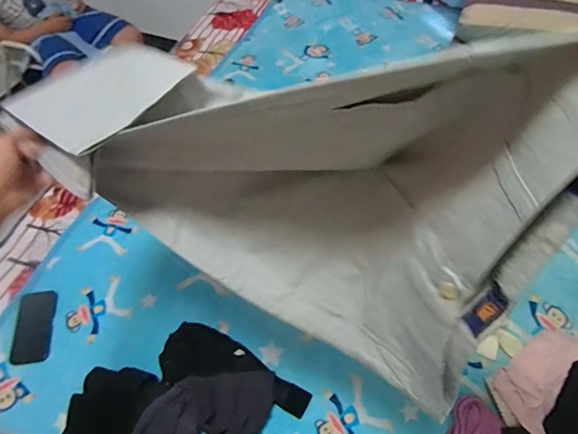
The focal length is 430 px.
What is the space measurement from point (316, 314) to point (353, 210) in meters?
0.159

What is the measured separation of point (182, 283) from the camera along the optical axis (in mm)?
1039

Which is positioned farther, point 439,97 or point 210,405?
point 210,405

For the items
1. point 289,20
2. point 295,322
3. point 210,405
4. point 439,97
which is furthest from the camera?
point 289,20

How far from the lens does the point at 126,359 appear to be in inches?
38.06

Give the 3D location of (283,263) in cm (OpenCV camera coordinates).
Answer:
(-0.8, 6.5, 59.6)

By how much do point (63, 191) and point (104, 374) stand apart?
1.932ft

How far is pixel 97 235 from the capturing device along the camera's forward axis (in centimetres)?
115.2

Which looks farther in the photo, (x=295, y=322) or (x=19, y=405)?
(x=19, y=405)

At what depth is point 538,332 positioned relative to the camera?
977mm

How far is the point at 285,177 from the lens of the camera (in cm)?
58.5

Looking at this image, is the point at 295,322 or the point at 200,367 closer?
the point at 295,322

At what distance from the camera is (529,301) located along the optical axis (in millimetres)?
1046

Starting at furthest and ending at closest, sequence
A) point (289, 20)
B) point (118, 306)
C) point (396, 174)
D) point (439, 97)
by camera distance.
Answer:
point (289, 20)
point (118, 306)
point (396, 174)
point (439, 97)

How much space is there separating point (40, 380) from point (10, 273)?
0.316 meters

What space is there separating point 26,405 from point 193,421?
38.7 centimetres

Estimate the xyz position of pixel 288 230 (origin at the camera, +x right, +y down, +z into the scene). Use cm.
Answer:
(-0.1, 1.9, 59.4)

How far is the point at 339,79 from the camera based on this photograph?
0.307 meters

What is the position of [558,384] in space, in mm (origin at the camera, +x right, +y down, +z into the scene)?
(579, 359, 906)

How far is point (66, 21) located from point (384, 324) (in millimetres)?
2071

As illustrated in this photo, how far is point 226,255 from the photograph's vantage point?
598mm

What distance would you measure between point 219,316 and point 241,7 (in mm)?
1376

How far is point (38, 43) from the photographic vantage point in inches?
76.60
